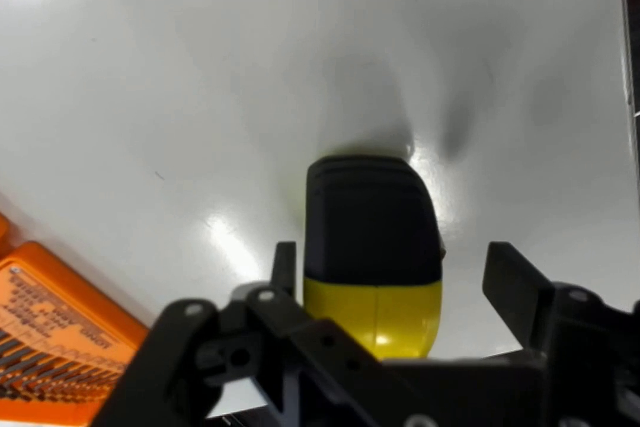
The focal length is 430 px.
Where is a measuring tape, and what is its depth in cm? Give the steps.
Pixel: (374, 225)
Opposite edges: (304, 255), (442, 259)
Span in pixels = √((442 - 304)² + (259 - 255)²) = 138 px
Real span ≈ 4.6 cm
Depth = focal length × real span / span in pixels = 430 × 4.6 / 138 = 14.3 cm
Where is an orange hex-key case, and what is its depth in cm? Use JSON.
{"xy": [58, 321], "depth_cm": 23.8}
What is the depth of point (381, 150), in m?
0.18
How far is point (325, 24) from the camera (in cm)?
15.3
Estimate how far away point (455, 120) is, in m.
0.17
